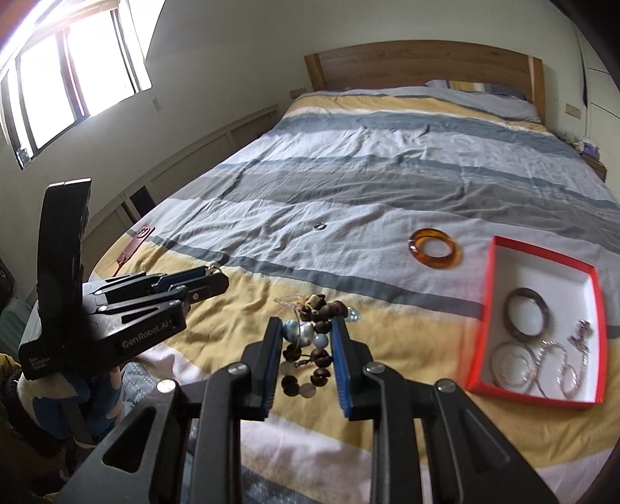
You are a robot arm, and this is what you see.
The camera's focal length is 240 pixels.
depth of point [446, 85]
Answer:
The camera is separated from point [446, 85] by 105.0 centimeters.
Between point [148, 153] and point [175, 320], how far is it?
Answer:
Measured in 3D, the distance from point [175, 320] to point [148, 153] is 149.6 centimeters.
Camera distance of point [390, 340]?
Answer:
The z-distance from the camera to point [390, 340] is 23.9 centimeters.
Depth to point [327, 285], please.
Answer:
The image puts point [327, 285] at a depth of 32.4 centimeters.
